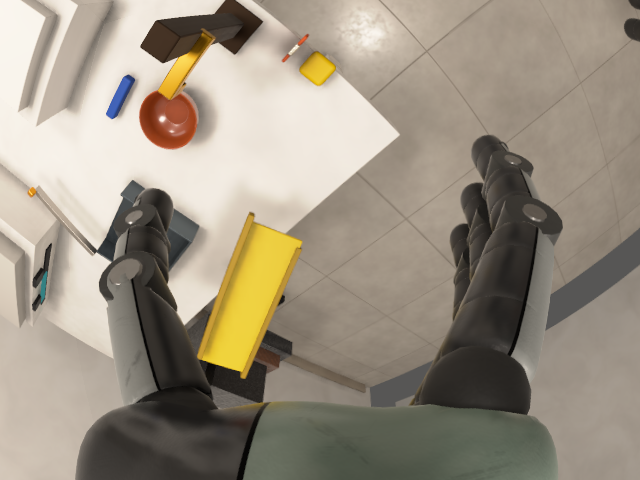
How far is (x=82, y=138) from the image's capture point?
508mm

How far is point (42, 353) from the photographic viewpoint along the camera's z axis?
1169 mm

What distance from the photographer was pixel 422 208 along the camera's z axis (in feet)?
5.195

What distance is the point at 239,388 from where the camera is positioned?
1.247 meters

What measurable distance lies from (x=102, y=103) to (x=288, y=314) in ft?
6.170

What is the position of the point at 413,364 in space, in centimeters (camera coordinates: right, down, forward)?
(85.3, 113.5, 268.0)

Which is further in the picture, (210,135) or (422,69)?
(422,69)

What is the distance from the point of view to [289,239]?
514 millimetres

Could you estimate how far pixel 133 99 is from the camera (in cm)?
46.9

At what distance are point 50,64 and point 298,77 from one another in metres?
0.414

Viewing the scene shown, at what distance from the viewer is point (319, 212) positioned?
5.284ft

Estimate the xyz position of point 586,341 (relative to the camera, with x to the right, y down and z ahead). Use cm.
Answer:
(236.1, 89.9, 203.7)

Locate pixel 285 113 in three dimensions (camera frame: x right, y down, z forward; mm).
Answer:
(-57, -210, 501)

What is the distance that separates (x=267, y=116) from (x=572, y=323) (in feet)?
10.283

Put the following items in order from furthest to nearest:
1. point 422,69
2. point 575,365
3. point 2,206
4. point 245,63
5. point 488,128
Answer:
point 575,365 → point 488,128 → point 422,69 → point 2,206 → point 245,63

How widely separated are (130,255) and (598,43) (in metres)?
1.882

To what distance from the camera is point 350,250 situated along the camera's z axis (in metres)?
1.776

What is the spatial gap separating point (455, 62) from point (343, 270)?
1.274 m

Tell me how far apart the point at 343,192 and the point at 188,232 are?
101.3 centimetres

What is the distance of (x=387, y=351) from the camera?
2507 mm

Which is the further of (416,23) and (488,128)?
(488,128)

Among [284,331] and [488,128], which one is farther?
[284,331]

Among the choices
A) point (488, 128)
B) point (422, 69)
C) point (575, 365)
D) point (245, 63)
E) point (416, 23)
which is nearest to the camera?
point (245, 63)
